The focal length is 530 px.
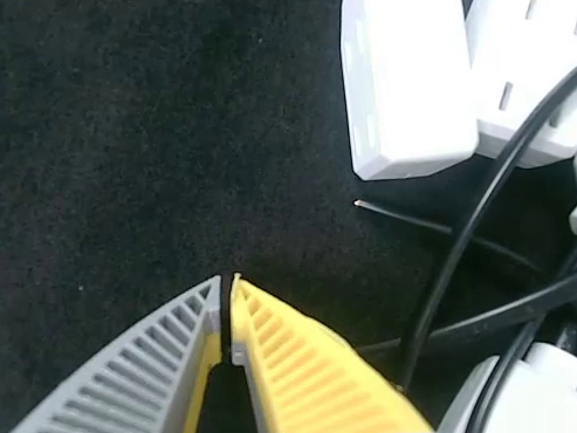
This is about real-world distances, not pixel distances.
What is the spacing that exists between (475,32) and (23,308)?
4.71 inches

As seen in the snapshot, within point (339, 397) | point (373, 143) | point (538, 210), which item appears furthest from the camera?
point (538, 210)

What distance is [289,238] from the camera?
12.9cm

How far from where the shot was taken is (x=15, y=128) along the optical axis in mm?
123

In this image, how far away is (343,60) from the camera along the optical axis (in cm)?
12.7

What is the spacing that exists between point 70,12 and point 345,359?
0.333ft

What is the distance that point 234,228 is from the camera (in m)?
0.13

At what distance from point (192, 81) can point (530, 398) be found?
0.334 ft

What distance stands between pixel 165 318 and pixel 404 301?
0.06 m

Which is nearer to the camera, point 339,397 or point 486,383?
point 339,397

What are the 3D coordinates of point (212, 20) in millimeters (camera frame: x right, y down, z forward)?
(-19, -48, 129)

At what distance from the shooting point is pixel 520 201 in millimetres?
136

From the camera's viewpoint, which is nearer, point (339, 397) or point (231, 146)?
point (339, 397)

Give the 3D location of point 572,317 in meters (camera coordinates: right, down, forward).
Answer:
(0.067, 0.024, 0.132)

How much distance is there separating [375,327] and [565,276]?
0.04 meters

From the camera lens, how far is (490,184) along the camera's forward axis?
0.383 ft

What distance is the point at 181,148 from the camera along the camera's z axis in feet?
0.42

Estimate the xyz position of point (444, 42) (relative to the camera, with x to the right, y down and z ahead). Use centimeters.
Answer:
(3.1, -3.5, 10.9)

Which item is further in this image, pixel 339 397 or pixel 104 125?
pixel 104 125

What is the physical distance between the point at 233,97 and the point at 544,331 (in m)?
0.09

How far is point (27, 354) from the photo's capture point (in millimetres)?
121

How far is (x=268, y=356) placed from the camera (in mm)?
99

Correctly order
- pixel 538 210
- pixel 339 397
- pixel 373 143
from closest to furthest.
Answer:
pixel 339 397 → pixel 373 143 → pixel 538 210
